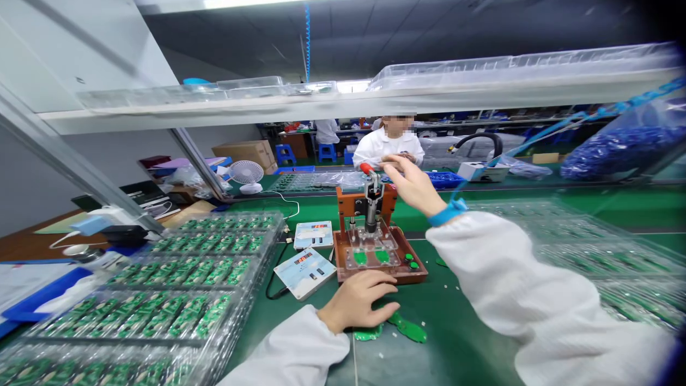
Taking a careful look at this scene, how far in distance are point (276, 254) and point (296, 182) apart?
0.606 metres

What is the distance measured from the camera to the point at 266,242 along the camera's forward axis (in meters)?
0.465

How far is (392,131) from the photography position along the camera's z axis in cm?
103.7

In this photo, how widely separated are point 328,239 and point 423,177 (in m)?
0.369

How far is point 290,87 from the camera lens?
0.296 meters

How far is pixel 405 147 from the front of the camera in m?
1.214

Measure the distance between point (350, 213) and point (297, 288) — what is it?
10.09 inches

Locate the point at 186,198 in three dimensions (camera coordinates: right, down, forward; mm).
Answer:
(-772, 35, 807)

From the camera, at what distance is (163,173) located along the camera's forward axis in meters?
1.033

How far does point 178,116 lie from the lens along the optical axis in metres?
0.320

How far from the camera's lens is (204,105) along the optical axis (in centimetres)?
30.8

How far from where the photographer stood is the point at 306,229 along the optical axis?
0.557 m

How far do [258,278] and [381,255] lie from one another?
30.7 centimetres

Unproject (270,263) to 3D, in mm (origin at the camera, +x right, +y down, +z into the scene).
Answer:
(-205, 262, 473)

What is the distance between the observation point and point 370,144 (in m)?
1.156

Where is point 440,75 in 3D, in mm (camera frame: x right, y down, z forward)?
(163, -261, 290)
